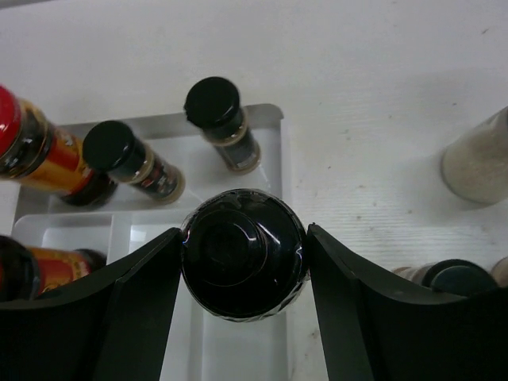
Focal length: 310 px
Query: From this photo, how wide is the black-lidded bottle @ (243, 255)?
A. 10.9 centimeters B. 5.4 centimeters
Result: B. 5.4 centimeters
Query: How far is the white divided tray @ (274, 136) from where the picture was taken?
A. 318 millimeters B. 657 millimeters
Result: A. 318 millimeters
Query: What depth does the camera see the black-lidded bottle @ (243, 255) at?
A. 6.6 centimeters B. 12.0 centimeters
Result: B. 12.0 centimeters
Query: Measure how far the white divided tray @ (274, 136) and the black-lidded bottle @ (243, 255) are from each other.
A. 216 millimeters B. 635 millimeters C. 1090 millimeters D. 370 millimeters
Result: A. 216 millimeters
